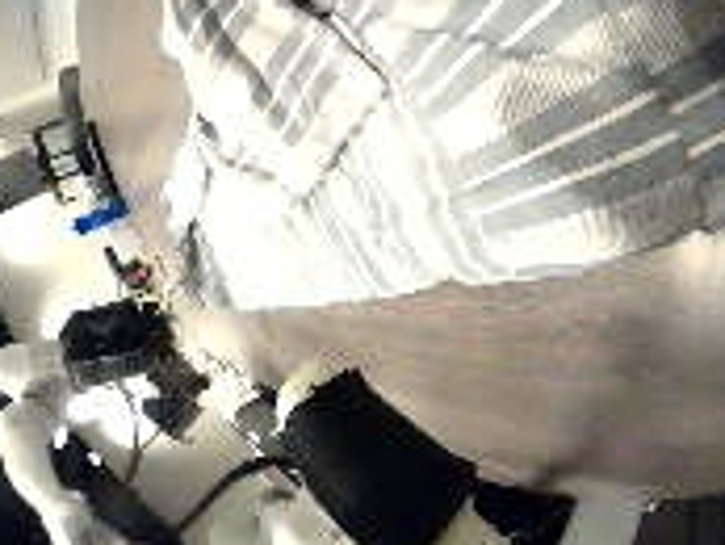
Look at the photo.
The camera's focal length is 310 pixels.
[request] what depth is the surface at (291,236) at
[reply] 29.9 centimeters
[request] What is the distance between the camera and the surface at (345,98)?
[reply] 16.1 centimeters
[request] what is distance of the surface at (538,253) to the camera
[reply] 12.6 centimeters
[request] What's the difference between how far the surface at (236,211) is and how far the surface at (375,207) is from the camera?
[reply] 13.8 centimeters
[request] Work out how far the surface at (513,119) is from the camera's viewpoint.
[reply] 10.7 centimeters
